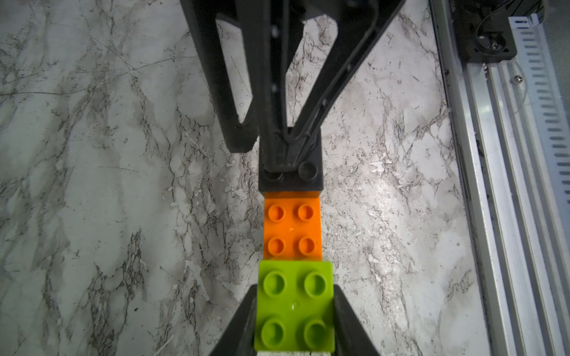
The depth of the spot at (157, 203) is 22 cm.
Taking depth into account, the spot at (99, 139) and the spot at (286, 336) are 30 cm apart.
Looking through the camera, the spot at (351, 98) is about 26 cm away.
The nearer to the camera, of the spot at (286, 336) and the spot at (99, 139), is the spot at (286, 336).
